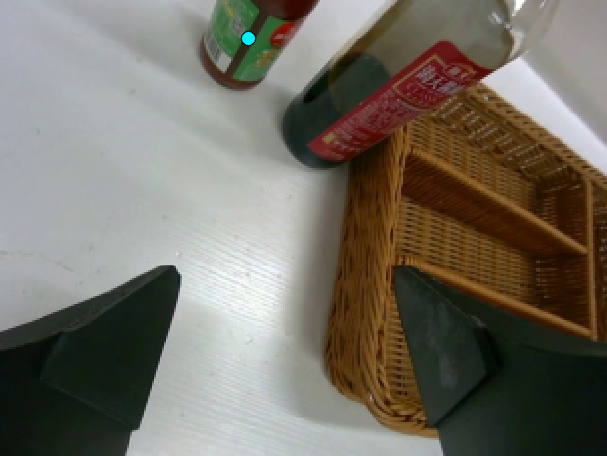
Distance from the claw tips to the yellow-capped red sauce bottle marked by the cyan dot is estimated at 16.0 cm.
